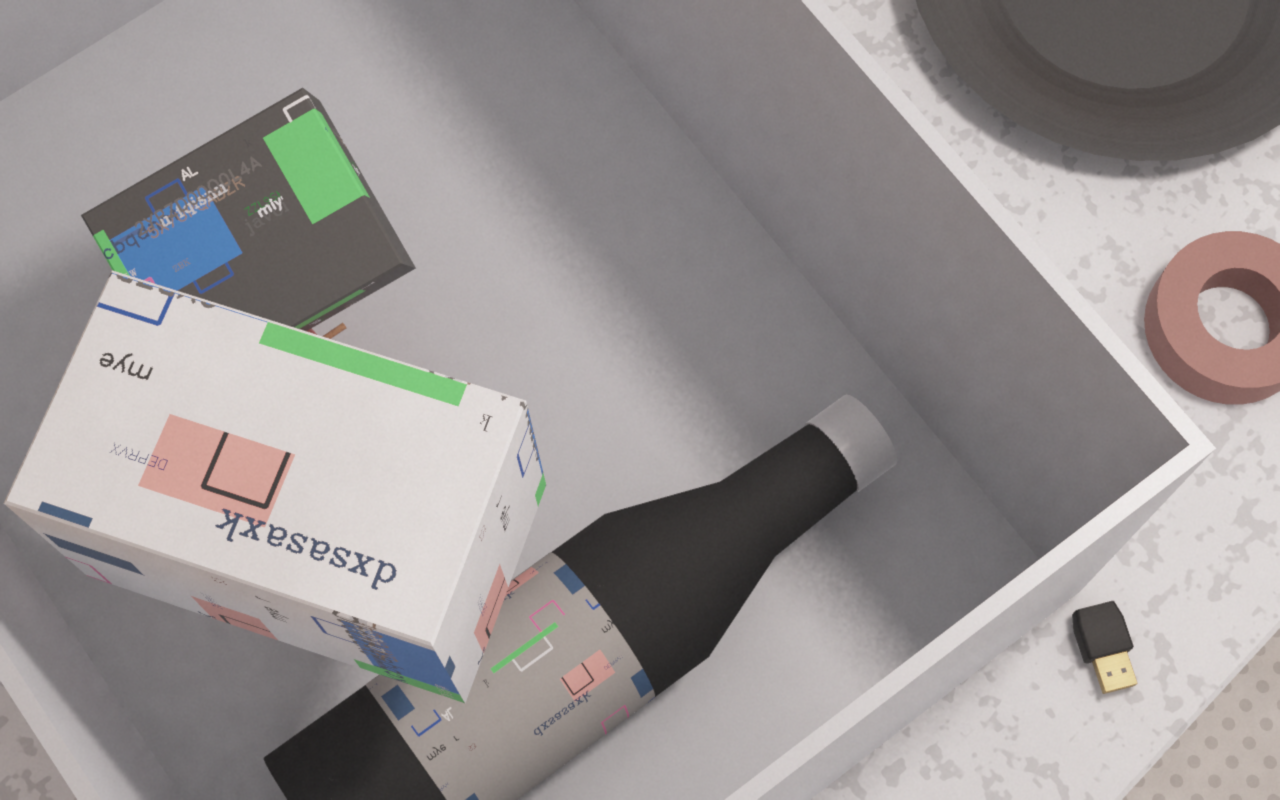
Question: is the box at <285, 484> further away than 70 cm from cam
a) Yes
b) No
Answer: b

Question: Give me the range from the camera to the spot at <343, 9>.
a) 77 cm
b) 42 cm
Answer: a

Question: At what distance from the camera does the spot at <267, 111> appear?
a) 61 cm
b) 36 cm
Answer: a

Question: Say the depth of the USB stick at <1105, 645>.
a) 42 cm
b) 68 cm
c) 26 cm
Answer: b

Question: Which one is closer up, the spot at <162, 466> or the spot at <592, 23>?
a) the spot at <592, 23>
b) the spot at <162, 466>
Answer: b

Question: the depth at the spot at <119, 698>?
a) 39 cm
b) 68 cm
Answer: b

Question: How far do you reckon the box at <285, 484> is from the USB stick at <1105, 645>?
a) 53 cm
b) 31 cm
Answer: b

